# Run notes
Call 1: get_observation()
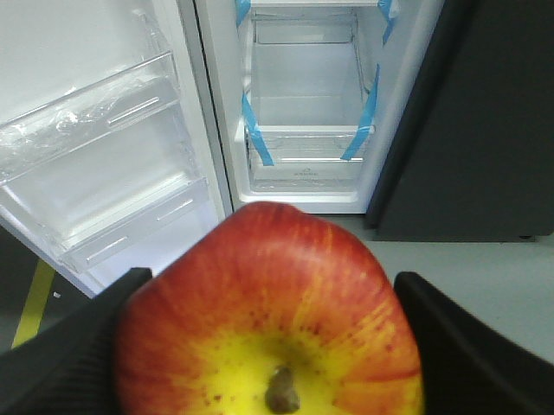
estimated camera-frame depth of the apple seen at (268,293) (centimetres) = 8.7
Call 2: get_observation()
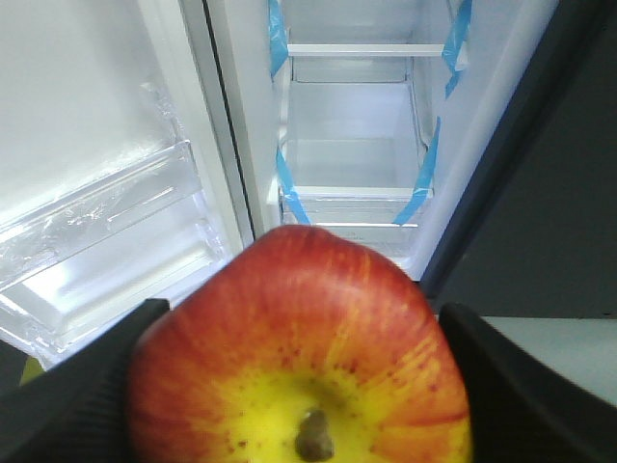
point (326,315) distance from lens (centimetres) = 8.5
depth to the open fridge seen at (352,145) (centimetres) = 124.2
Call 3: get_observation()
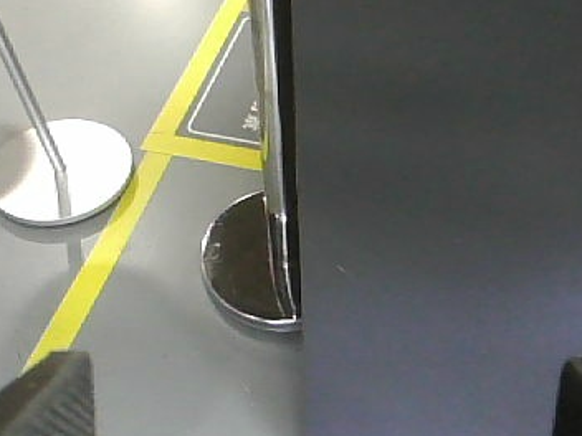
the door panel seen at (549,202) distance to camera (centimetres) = 50.4
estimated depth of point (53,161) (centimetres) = 155.4
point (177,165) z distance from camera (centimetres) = 164.4
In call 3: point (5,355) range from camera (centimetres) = 137.8
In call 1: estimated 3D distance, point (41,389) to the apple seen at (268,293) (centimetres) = 4.1
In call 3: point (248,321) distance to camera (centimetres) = 135.6
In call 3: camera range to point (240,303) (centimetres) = 136.5
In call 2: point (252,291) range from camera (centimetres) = 8.8
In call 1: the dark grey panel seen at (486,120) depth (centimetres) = 76.6
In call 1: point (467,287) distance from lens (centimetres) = 112.8
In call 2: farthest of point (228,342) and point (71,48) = point (71,48)
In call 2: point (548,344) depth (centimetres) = 110.2
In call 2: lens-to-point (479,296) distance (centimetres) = 103.0
